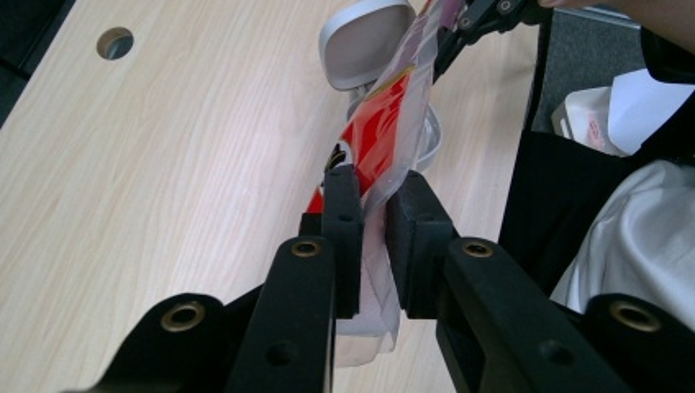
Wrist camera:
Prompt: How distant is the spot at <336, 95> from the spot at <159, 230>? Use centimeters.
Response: 25.1 centimeters

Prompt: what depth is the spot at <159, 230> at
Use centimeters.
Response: 39.1 centimeters

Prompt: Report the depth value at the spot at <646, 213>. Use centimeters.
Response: 38.0 centimeters

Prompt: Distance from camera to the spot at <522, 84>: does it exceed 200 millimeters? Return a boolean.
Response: True

